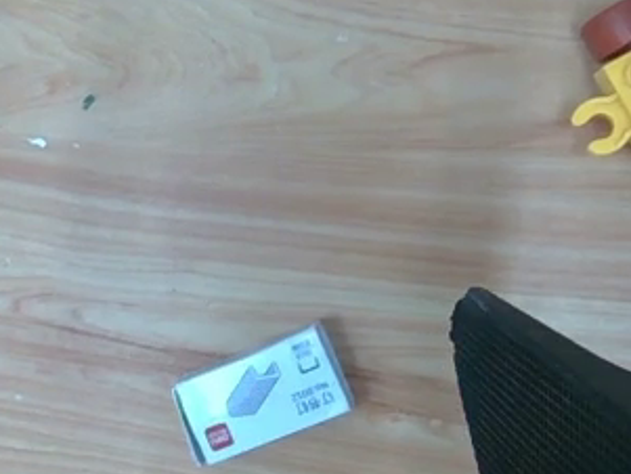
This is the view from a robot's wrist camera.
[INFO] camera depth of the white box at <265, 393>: 31.1 cm.
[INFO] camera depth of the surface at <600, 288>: 31.2 cm.
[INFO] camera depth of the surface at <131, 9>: 33.0 cm.
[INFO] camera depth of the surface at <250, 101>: 32.5 cm.
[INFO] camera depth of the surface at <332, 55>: 32.1 cm.
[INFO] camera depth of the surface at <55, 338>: 33.7 cm.
